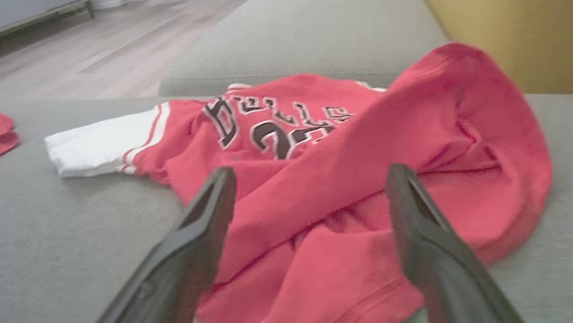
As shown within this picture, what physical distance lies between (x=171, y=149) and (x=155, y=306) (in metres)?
0.259

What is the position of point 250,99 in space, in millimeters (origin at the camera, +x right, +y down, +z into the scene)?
(-34, -58, 350)

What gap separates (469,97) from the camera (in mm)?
268

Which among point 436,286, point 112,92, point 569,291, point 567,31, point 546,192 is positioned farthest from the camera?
point 112,92

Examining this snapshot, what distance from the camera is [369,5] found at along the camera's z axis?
857 mm

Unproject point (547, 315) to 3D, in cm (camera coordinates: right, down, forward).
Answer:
(13.2, 7.8, 18.2)

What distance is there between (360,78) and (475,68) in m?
0.338

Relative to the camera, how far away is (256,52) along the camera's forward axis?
0.673 metres

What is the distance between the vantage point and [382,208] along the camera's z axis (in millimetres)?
230

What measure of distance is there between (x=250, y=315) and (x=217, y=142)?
0.163 meters

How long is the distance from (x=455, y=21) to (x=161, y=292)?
32.77 inches

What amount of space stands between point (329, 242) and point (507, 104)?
0.562 feet

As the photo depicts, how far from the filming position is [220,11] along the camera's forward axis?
2.734 metres

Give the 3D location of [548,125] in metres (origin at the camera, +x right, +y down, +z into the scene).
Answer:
(0.242, -0.033, 0.329)

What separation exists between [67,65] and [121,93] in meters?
0.643

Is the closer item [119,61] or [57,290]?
[57,290]

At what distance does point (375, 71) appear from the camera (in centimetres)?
59.7

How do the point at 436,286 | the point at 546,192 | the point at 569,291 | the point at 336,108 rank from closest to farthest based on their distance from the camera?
the point at 436,286 < the point at 569,291 < the point at 546,192 < the point at 336,108

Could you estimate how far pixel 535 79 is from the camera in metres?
0.497

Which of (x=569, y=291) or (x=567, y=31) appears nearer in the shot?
(x=569, y=291)

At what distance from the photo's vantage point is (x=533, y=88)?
1.650 feet

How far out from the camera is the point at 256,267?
208mm
